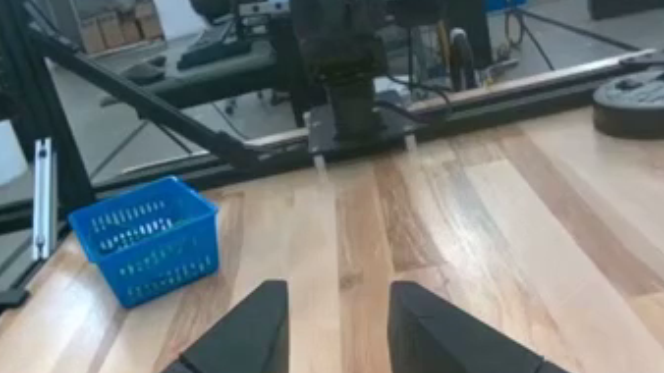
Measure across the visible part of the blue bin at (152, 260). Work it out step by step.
Real size: about 10.6 cm
Edge pixels: (95, 263), (216, 211)
Size in pixels = sqrt((216 - 95)^2 + (263 - 211)^2) = 132 px
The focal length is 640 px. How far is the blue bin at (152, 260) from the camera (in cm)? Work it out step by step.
Depth = focal length * real size / size in pixels = 640 * 10.6 / 132 = 51.4 cm
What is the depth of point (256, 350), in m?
0.077
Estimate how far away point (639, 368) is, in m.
0.332
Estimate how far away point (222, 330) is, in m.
0.083
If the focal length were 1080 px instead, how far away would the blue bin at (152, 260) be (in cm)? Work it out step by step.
Depth = focal length * real size / size in pixels = 1080 * 10.6 / 132 = 86.7 cm
